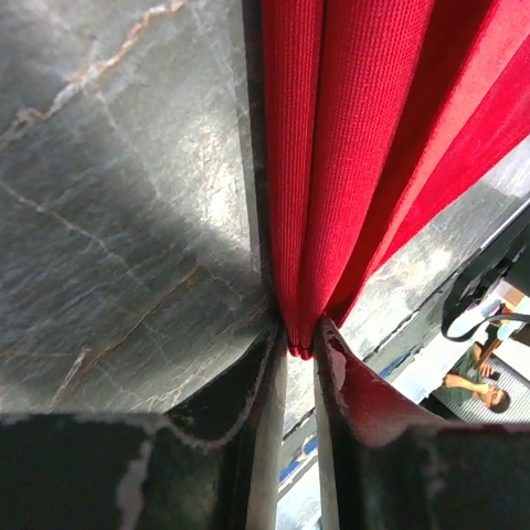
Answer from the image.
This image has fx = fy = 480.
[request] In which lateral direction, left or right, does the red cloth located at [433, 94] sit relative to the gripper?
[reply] right
